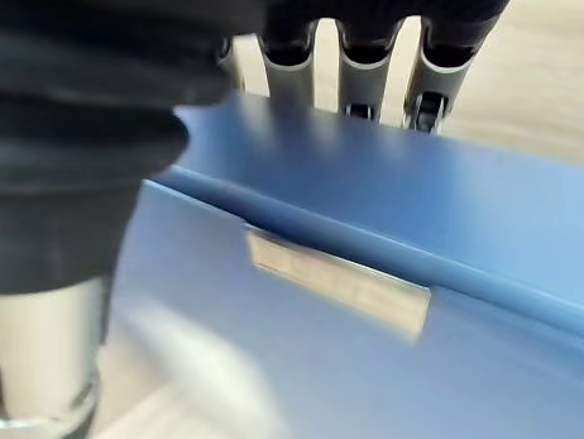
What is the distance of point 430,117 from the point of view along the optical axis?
12.8 cm

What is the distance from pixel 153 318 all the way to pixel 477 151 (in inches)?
4.68

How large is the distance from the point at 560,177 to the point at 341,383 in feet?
0.234

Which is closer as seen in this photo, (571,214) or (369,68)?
(571,214)

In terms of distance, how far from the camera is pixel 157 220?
0.341ft

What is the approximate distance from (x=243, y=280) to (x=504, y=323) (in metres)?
0.057

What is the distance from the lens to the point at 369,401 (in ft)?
0.353

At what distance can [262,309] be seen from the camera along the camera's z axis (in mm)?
104

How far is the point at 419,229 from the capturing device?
3.06 inches

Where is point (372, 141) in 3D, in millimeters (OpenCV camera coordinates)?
(20, -19, 100)

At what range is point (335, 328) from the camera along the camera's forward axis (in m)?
0.091

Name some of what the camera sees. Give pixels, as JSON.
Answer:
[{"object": "blue folder", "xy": [417, 311]}]

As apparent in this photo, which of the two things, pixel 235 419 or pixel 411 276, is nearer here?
pixel 411 276

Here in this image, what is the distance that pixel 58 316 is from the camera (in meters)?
0.061

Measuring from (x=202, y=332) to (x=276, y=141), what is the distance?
74mm

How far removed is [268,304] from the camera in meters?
0.100

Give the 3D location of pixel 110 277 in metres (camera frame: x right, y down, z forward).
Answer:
(-0.032, 0.010, 0.069)

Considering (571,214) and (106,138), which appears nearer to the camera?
(106,138)
